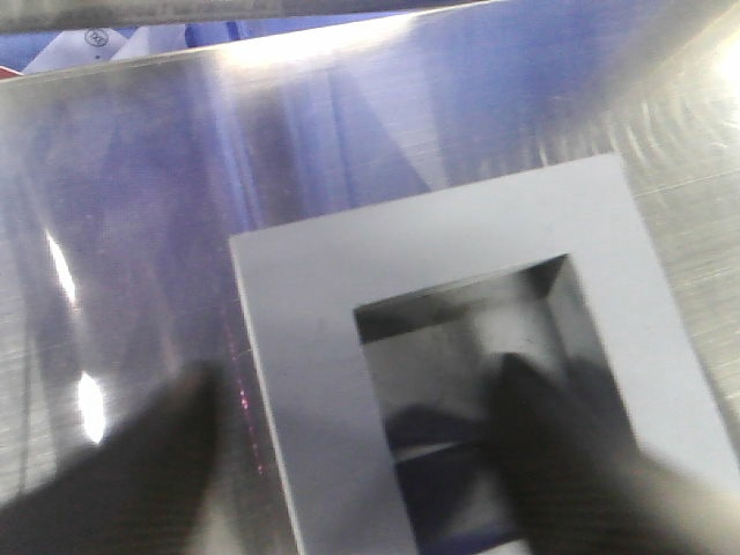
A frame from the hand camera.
distance from camera to the surface at x=489, y=288? Answer: about 139mm
Can you tell me which is farther away, the surface at x=235, y=125 or the surface at x=261, y=478? Answer: the surface at x=235, y=125
Going by depth from the camera, is the surface at x=356, y=413 the nearer one relative to the surface at x=187, y=276? Reply YES or NO. Answer: YES
Give the depth of the surface at x=325, y=352 relative to the camera. Answer: about 119mm
What is the depth value of the surface at x=629, y=273? Answer: about 135mm
